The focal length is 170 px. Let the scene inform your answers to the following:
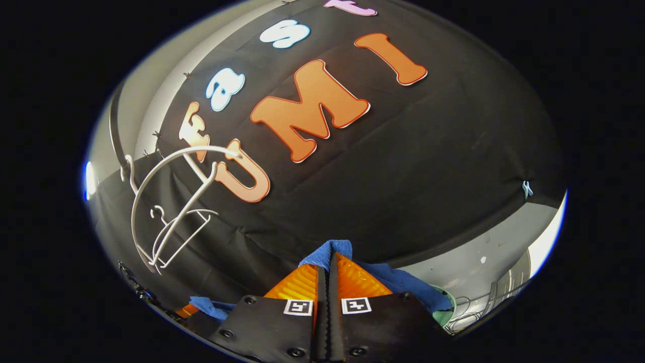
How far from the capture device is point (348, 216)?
2.380 feet

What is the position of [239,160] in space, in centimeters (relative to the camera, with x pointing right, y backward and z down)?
(-37.9, -64.4, -12.5)

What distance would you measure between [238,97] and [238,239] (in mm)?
939

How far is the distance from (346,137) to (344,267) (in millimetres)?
524

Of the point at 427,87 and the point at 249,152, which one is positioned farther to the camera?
the point at 249,152

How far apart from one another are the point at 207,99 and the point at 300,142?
1.936ft

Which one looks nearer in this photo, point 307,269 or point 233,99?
point 307,269

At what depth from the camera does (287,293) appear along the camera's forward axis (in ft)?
0.25

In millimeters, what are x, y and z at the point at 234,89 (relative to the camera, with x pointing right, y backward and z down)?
(-398, -514, -482)

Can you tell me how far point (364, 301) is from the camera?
0.203 feet

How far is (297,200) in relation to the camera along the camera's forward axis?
0.72 meters

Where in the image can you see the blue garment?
[330,250]

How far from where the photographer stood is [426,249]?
776 millimetres

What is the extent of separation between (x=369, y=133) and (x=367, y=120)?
0.05 meters

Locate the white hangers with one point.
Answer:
[171,206]

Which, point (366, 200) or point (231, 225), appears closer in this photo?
point (366, 200)

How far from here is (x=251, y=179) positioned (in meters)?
0.68

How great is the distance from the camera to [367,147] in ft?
1.85

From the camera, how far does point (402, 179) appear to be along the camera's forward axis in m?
0.60
